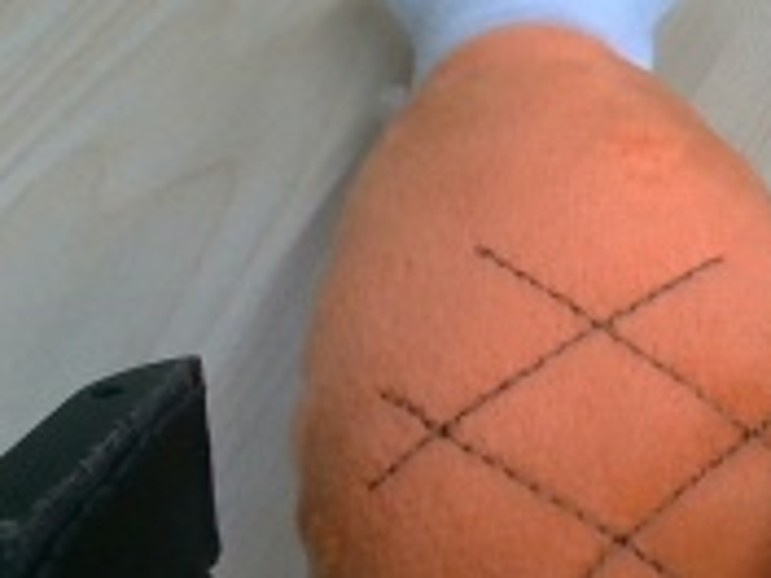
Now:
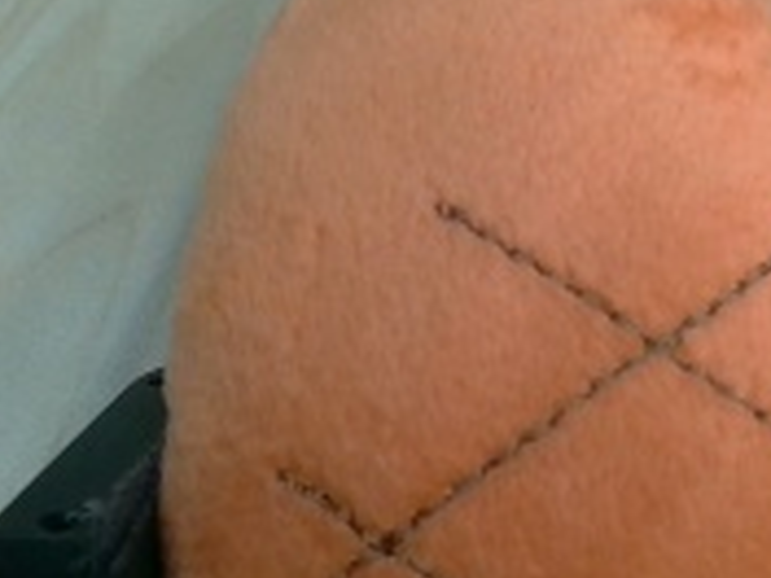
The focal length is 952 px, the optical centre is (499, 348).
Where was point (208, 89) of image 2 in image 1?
[320, 69]
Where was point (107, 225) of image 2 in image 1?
[213, 177]
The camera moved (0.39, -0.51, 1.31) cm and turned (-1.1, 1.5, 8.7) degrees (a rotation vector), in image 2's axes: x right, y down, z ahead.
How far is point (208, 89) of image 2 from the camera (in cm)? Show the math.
Match in image 1: (320, 69)
Lens distortion: small
Corrected for the turn = (320, 69) rotated by (1.1, -1.5, -8.7) degrees = (251, 80)
Shift in x = 251 − 208 = 43 px
Pixels from centre = 251 − 499 = -248 px
Depth = (focal length × move right − pixels from centre × move ahead) ÷ shift = (952 × 0.39 − (-248) × 1.31) ÷ 43 = (371.28 − (-324.88)) ÷ 43 = 696.16 ÷ 43 = 16.2 cm
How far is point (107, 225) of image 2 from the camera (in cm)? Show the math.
Match in image 1: (213, 177)
Lens distortion: small
Corrected for the turn = (213, 177) rotated by (1.1, -1.5, -8.7) degrees = (160, 204)
Shift in x = 160 − 107 = 53 px
Pixels from centre = 160 − 499 = -339 px
Depth = (focal length × move right − pixels from centre × move ahead) ÷ shift = (952 × 0.39 − (-339) × 1.31) ÷ 53 = (371.28 − (-444.09)) ÷ 53 = 815.37 ÷ 53 = 15.4 cm
